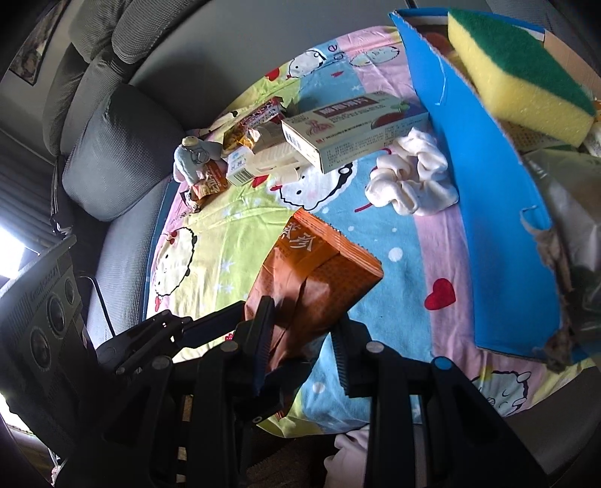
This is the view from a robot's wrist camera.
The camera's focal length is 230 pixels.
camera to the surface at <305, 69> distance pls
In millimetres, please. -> 425 millimetres
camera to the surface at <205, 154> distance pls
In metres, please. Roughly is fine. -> 0.35 metres
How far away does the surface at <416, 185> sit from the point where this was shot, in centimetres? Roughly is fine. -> 17 centimetres
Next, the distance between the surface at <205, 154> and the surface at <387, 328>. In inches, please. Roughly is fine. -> 15 inches
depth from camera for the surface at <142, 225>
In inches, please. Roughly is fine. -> 21 inches
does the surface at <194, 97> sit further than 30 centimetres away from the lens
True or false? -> true
